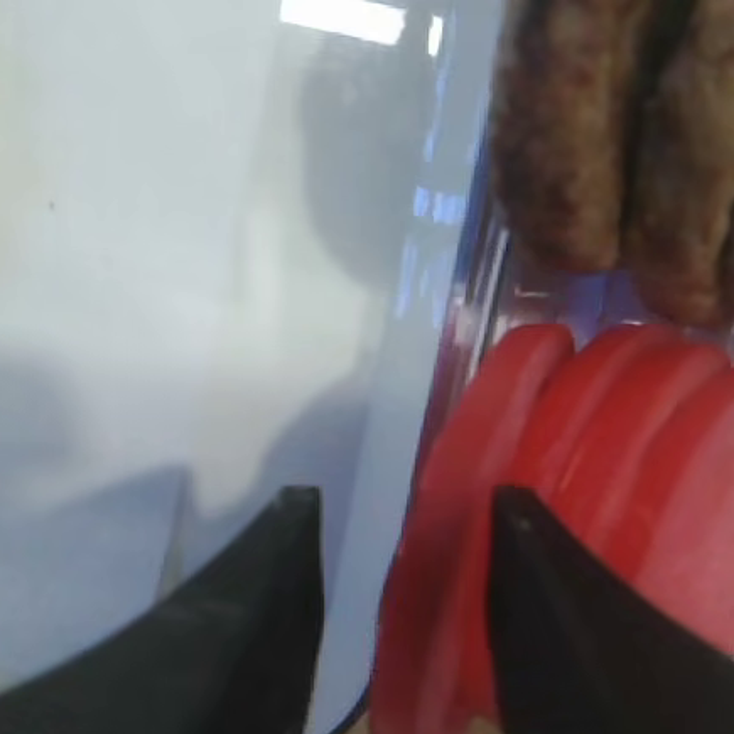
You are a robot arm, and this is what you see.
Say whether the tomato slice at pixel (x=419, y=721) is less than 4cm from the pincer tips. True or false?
true
